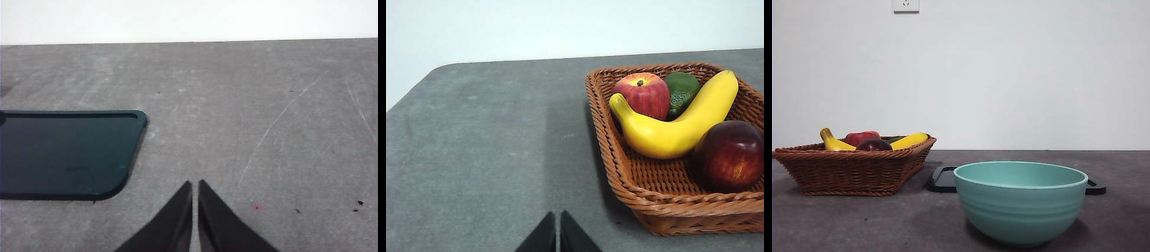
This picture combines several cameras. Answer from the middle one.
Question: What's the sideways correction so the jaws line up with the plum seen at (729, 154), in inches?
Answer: right 5.6

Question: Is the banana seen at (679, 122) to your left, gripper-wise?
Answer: No

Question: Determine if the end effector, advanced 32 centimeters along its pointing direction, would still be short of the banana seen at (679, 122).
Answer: No

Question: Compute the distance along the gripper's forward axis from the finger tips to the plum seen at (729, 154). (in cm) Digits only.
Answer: 12.9

